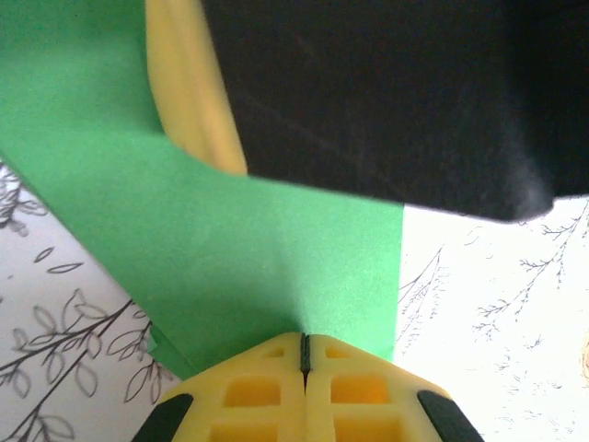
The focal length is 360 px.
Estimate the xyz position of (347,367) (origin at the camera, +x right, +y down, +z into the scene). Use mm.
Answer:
(10, 29, 72)

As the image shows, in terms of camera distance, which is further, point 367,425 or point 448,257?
point 448,257

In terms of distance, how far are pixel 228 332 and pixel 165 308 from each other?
17 millimetres

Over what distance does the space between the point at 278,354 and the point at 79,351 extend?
41 mm

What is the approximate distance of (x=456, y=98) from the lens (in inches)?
1.38

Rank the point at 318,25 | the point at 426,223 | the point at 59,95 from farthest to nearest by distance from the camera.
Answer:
the point at 426,223, the point at 59,95, the point at 318,25

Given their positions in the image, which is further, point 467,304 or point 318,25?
point 467,304

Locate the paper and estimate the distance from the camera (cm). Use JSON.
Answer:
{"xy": [275, 258], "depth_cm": 9.1}

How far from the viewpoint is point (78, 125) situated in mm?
71

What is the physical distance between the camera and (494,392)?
13.6 cm

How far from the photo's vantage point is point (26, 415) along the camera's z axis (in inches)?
2.74

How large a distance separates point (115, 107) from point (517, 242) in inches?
5.68

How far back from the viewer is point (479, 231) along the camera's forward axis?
0.424 feet

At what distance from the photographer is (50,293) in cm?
7.1

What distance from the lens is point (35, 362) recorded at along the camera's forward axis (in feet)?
0.230

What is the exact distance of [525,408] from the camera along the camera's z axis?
5.75 inches

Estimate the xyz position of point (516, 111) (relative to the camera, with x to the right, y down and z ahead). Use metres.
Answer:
(0.021, -0.011, 0.034)
